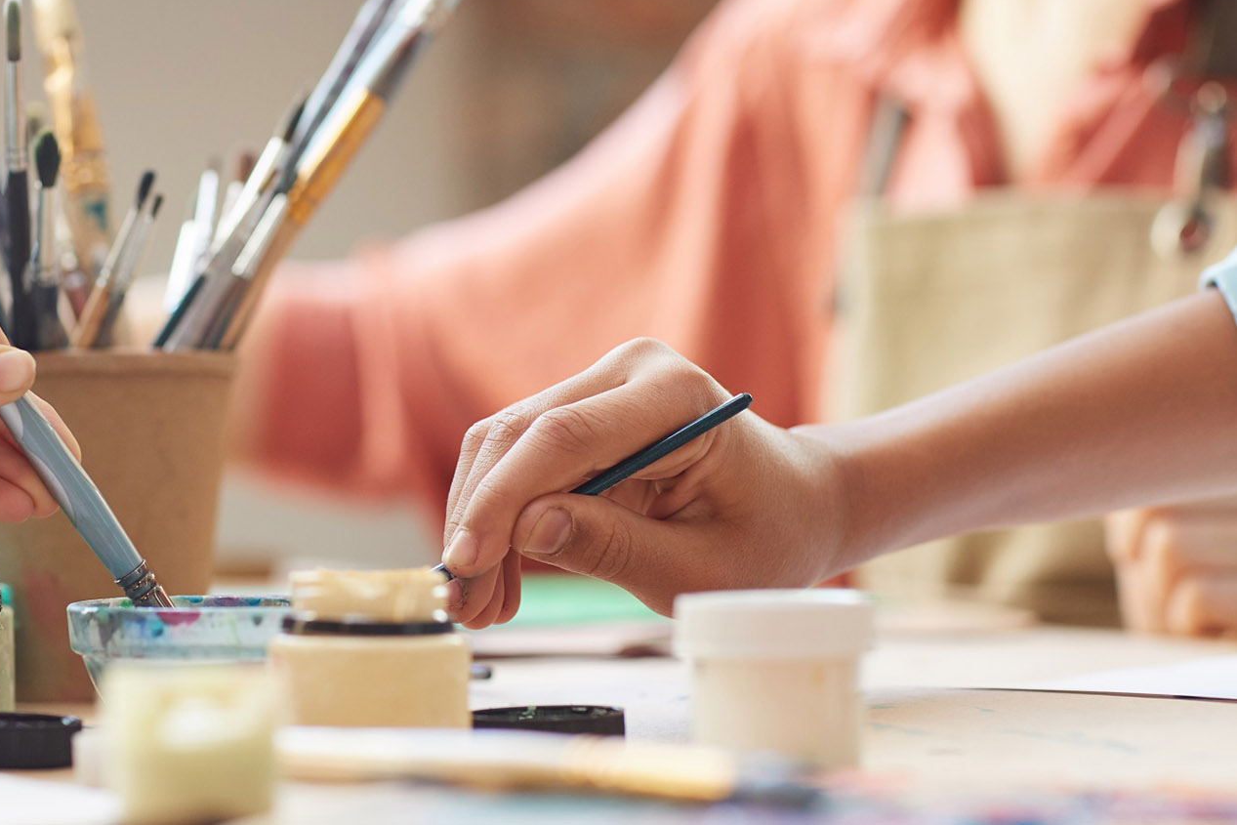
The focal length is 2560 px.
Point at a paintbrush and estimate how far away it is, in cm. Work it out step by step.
Position in the image: (542, 764)
Edges: (276, 746), (818, 791)
Size in the image = sqrt((818 - 276)^2 + (791 - 746)^2) = 544 px
Physical size ≈ 13.5 cm
Distance = focal length * physical size / size in the image = 2560 * 13.5 / 544 = 63.5 cm
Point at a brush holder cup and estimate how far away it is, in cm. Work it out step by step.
Position in the image: (140, 484)
Edges: (18, 690), (191, 354)
Size in the image = sqrt((191 - 18)^2 + (690 - 354)^2) = 378 px
Physical size ≈ 13.1 cm
Distance = focal length * physical size / size in the image = 2560 * 13.1 / 378 = 88.7 cm
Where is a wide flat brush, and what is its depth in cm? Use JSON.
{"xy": [21, 408], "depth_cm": 78.4}
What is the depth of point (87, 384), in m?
0.881
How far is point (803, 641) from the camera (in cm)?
67.6
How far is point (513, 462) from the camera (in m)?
0.800
